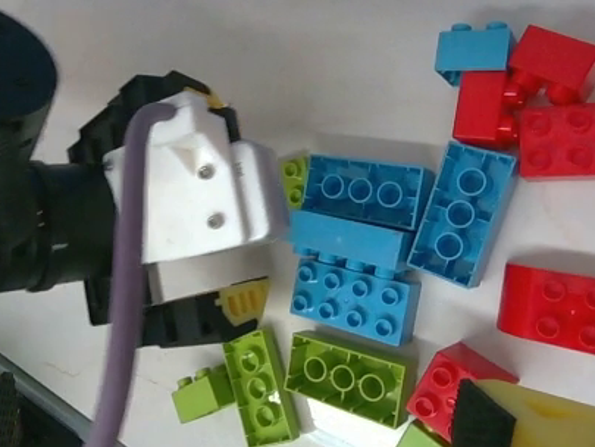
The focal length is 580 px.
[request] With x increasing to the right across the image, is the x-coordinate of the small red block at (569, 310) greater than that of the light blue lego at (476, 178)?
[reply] Yes
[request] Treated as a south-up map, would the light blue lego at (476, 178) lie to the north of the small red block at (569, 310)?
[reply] No
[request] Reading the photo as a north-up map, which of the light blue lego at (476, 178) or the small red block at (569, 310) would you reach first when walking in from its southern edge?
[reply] The small red block
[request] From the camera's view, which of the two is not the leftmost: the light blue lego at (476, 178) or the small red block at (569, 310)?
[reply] The small red block
